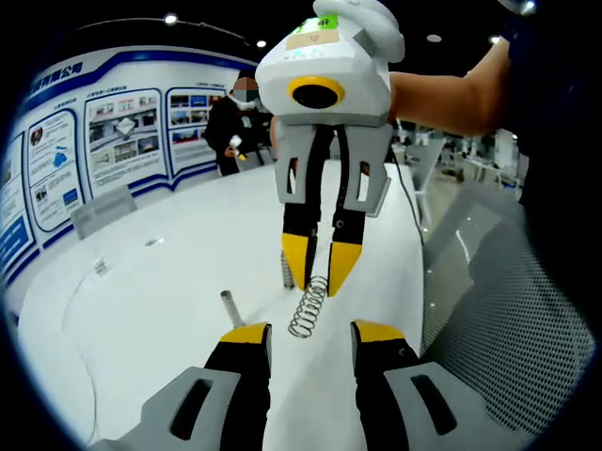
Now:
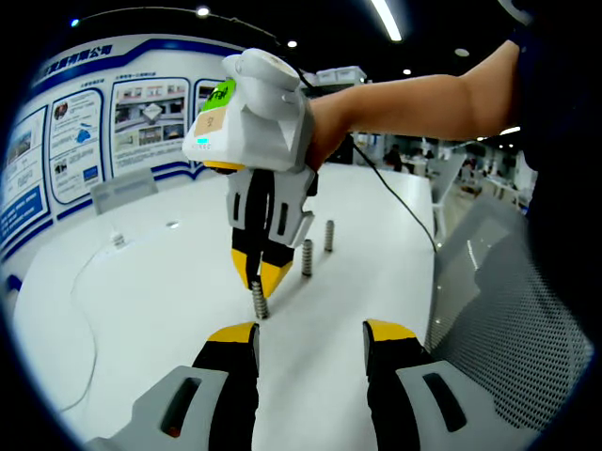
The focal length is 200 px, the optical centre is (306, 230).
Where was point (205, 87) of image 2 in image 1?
[177, 96]
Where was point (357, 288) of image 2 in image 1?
[346, 293]
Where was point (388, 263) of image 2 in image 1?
[375, 261]
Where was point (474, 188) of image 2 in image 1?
[455, 170]
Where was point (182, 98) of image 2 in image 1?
[154, 109]
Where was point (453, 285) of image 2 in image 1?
[445, 277]
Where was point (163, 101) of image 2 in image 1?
[135, 115]
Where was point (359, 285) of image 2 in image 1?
[347, 289]
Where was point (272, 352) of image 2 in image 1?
hidden
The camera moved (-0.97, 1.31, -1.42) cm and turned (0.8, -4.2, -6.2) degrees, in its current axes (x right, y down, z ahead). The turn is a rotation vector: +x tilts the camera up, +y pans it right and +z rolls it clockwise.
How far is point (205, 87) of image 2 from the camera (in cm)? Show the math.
Match in image 1: (177, 96)
Lens distortion: too large to triangulate
Depth by eye ≈ 173.6 cm
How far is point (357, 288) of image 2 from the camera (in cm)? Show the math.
Match in image 1: (346, 293)
Lens distortion: small
With the camera's turn undone = (346, 293) rotated by (-0.8, 4.2, 6.2) degrees = (354, 302)
Parallax in y = 302 − 288 = 14 px
Pixels from centre = 302 − 230 = 72 px
Depth = (focal length × move down − pixels from centre × move ahead) ÷ parallax = (200 × 1.31 − 72 × (-1.42)) ÷ 14 = (262 − (-102.24)) ÷ 14 = 364.24 ÷ 14 = 26.0 cm
